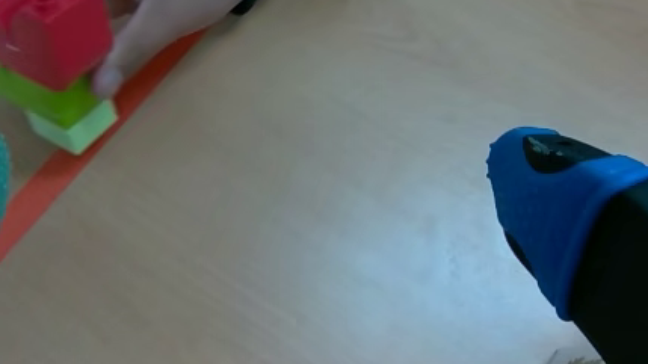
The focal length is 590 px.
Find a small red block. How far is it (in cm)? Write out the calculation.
Position in the image: (59, 32)
Edges: (15, 67), (104, 0)
Apparent size = √((104 - 15)² + (67 - 0)²) = 111 px
Real size ≈ 5.3 cm
Distance from the camera = focal length × real size / apparent size = 590 × 5.3 / 111 = 28.2 cm
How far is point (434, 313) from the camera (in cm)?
32.5
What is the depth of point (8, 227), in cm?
32.0
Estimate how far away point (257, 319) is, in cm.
31.4
